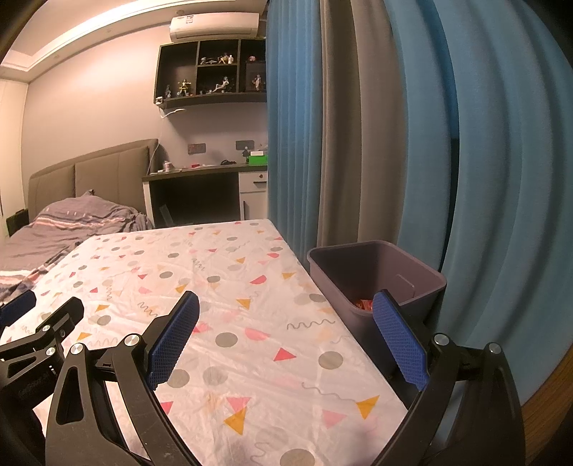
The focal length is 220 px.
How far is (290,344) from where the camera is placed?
0.919 ft

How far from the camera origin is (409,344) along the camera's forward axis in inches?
2.62

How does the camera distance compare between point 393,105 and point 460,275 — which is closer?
point 460,275

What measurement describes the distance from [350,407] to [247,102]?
2235mm

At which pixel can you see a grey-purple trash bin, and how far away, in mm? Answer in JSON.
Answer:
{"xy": [376, 276], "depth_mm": 547}

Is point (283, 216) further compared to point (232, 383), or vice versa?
point (283, 216)

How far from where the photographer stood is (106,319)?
10.94 inches

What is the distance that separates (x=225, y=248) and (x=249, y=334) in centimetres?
32.6

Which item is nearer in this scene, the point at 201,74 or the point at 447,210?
the point at 447,210

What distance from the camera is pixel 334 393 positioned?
201 mm

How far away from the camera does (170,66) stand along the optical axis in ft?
4.606

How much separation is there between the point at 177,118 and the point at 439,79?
2106 mm

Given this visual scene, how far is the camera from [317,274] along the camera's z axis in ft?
1.351

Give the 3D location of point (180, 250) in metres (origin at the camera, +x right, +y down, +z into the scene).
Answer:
(-0.291, 0.043, 0.568)

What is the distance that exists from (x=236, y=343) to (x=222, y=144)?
6.601 ft

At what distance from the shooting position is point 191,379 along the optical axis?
0.211m

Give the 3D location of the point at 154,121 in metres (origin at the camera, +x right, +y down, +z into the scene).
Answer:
(-1.239, -1.073, 1.638)

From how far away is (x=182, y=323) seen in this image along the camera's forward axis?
85mm
